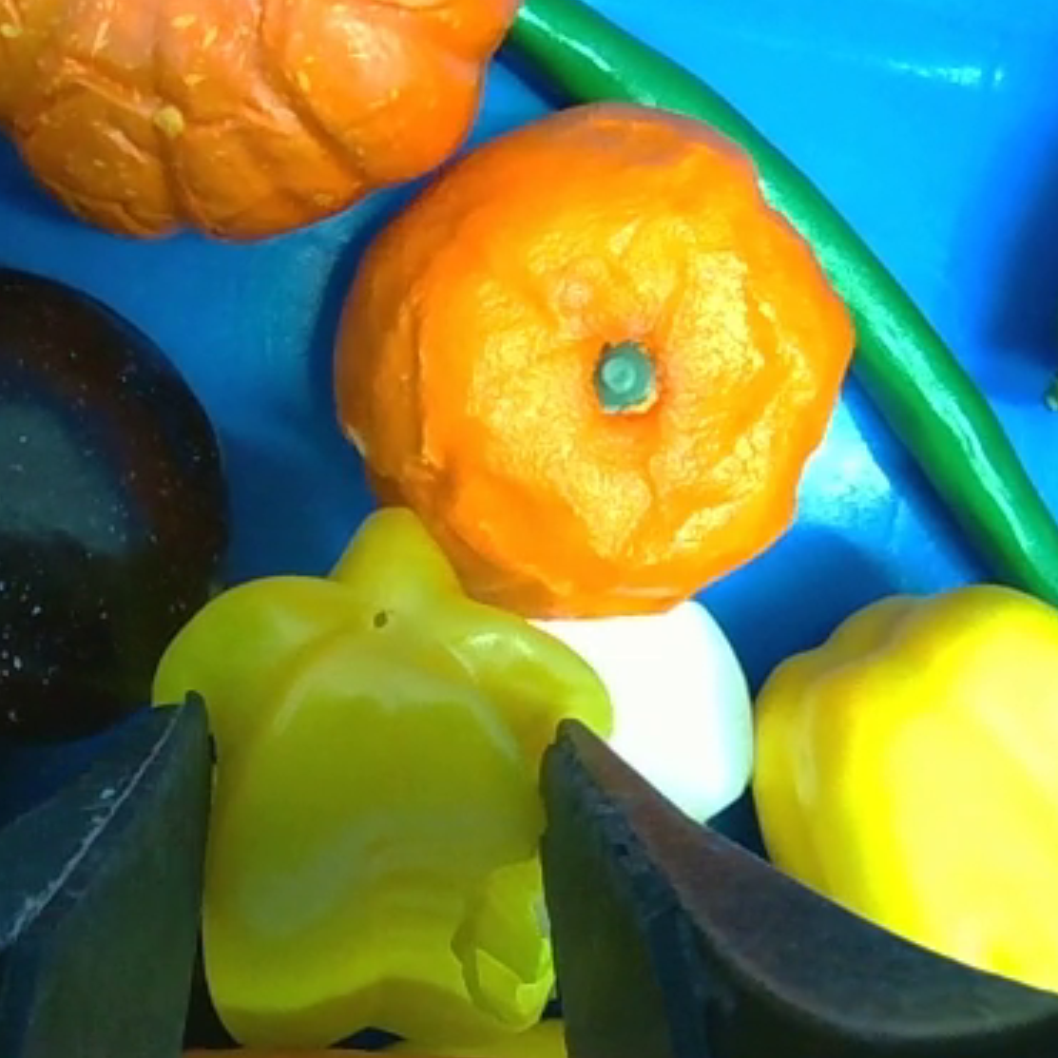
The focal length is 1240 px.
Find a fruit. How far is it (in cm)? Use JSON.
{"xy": [591, 335], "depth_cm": 15.2}
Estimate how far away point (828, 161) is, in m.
0.20
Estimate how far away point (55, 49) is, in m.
0.14
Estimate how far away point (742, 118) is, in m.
0.18
